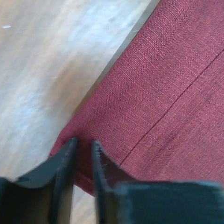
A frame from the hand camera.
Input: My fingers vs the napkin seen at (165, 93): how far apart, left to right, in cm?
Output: 6.5 centimetres to the right
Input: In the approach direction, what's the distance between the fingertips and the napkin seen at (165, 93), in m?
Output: 0.026 metres
